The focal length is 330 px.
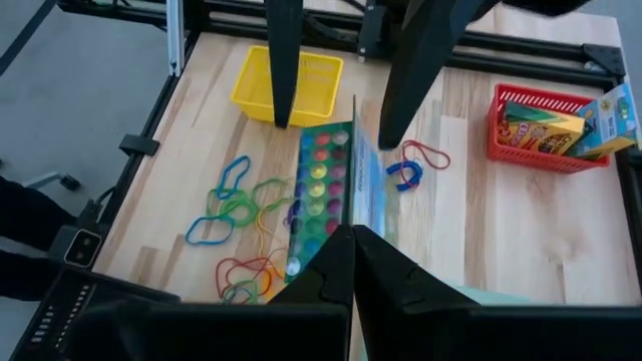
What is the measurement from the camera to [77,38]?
1.754 meters

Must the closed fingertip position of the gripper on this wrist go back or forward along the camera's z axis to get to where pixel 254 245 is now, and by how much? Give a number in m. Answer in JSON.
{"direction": "forward", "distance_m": 0.342}

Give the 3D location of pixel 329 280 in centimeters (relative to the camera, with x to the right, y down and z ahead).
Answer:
(0.2, 2.0, 6.8)

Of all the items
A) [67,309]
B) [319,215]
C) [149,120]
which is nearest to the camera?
[319,215]

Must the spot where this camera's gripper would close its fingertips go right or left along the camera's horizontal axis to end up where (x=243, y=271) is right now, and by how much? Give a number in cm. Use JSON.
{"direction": "left", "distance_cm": 11.5}

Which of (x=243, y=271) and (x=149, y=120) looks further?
(x=149, y=120)

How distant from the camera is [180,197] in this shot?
1.572 ft

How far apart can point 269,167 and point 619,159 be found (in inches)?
21.05

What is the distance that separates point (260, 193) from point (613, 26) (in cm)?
71.1

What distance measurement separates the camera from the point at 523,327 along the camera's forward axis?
3.5cm

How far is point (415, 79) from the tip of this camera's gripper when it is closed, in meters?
0.054

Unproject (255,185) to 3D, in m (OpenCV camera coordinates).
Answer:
(-0.098, 0.003, 0.487)

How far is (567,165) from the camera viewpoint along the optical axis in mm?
460

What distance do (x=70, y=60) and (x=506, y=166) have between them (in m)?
2.087

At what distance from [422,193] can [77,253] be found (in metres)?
0.470

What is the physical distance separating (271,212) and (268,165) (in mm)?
75

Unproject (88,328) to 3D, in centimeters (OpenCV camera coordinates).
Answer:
(-2.6, 1.6, 3.6)

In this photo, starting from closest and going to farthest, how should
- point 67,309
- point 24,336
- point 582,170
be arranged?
point 24,336
point 67,309
point 582,170

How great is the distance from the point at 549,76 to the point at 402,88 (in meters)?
0.601

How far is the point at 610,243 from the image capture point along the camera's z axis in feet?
1.471

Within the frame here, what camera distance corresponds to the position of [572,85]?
0.556 metres

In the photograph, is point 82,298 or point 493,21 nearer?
point 82,298

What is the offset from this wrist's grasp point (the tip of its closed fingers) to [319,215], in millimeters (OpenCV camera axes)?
(-11, -6, 14)

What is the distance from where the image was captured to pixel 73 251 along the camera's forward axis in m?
0.403

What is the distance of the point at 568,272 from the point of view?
1.423ft

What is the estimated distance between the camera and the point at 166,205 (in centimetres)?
47.4

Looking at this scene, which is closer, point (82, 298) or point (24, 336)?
point (24, 336)
